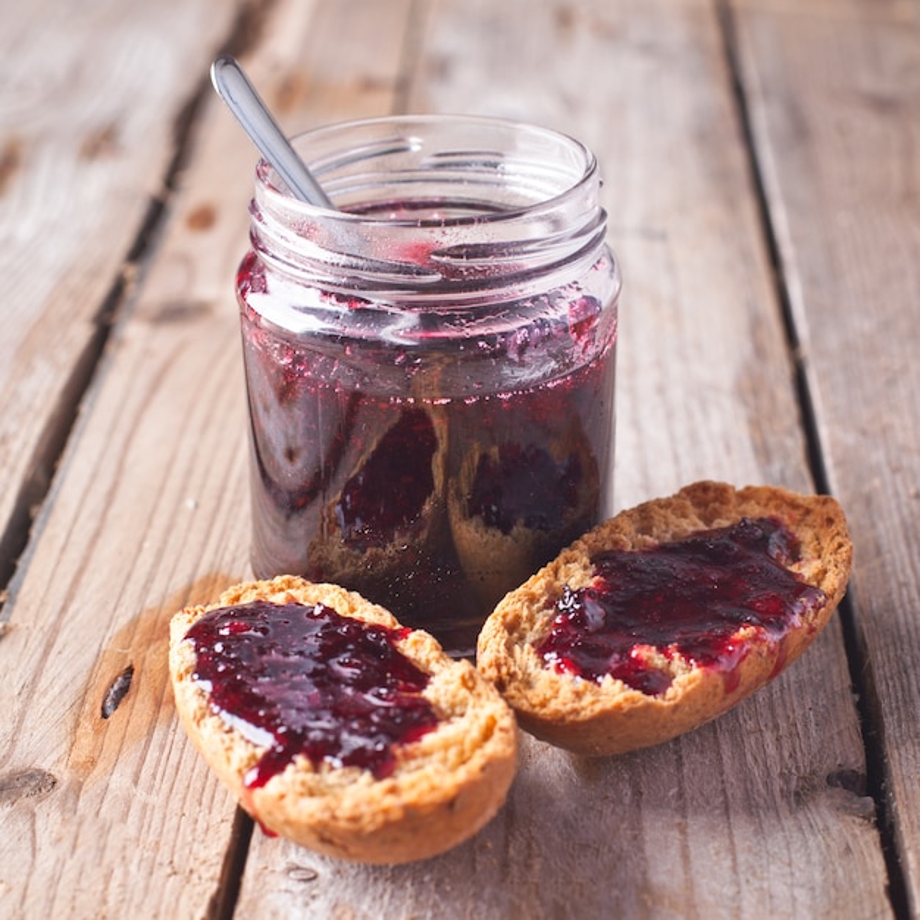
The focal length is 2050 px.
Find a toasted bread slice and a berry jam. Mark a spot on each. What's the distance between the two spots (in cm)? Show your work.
Toasted bread slice: at (654, 650), depth ≈ 37.8 cm
Berry jam: at (423, 448), depth ≈ 39.3 cm
Difference in the image plane ≈ 5.7 cm
Depth difference = 39.3 - 37.8 = 1.5 cm
Total distance = √(difference in the image plane² + depth difference²) = √(5.7² + 1.5²) = 5.9 cm
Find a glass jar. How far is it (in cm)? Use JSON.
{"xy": [431, 363], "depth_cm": 38.6}
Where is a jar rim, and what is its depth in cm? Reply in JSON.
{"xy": [415, 143], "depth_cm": 44.0}
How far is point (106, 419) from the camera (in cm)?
50.3
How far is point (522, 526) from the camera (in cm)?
41.0
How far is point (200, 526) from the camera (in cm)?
46.2
